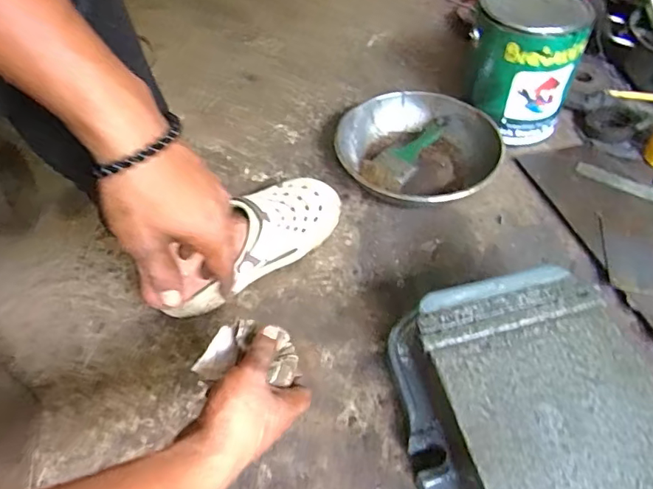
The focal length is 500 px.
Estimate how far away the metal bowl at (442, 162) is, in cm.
77.6
